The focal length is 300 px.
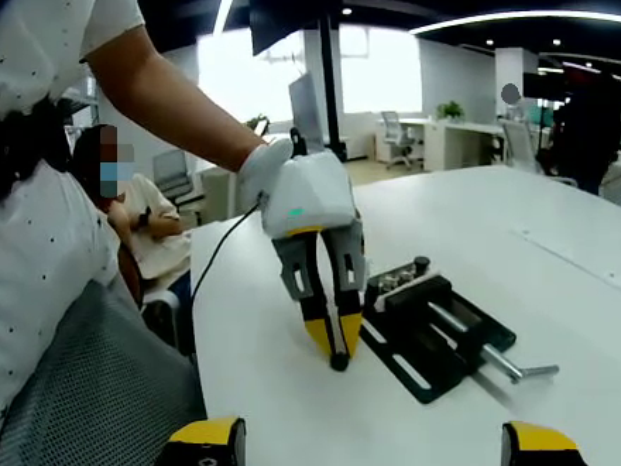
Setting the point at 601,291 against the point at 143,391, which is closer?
the point at 143,391

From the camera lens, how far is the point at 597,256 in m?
0.366

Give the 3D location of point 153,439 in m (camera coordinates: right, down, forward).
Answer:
(-0.145, 0.162, 0.184)

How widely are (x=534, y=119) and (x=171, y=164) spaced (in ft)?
14.473

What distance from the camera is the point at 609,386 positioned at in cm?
15.6

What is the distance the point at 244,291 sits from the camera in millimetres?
438

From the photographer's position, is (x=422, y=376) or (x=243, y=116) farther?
(x=243, y=116)

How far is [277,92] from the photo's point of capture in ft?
13.331

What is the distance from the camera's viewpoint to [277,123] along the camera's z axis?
4.182 meters

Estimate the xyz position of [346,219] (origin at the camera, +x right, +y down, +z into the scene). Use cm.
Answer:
(2.8, -1.1, 23.4)

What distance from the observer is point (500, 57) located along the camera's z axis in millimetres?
3962

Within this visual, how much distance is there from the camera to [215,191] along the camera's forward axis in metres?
2.364

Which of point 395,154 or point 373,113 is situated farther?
point 373,113

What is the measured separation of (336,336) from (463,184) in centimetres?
70.6

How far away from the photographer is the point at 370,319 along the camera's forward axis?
32.9 centimetres

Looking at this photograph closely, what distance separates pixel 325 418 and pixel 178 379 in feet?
0.553

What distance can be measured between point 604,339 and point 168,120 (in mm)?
560

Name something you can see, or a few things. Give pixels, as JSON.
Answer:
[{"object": "window", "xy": [386, 72]}]
